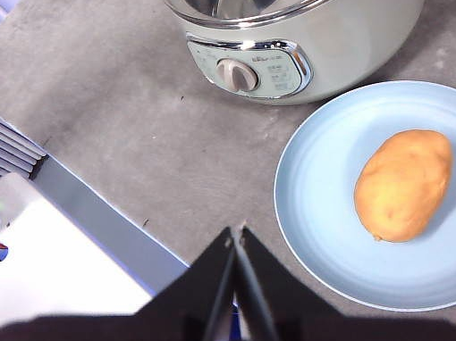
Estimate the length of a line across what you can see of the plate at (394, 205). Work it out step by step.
Real size ≈ 19.7 cm
Endpoints: (394, 81), (394, 310)
Apparent size = 310 − 81 = 229 px
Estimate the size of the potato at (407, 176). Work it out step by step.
Real size ≈ 9.2 cm
Endpoints: (372, 234), (435, 131)
Apparent size = √((435 − 372)² + (234 − 131)²) = 121 px
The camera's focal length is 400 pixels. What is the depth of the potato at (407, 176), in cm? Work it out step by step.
Depth = focal length × real size ÷ apparent size = 400 × 9.2 ÷ 121 = 30.4 cm
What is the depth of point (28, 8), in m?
0.73
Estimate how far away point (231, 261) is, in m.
0.11
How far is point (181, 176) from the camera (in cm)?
44.6
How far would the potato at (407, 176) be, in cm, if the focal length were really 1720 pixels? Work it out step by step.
Depth = focal length × real size ÷ apparent size = 1720 × 9.2 ÷ 121 = 130.8 cm
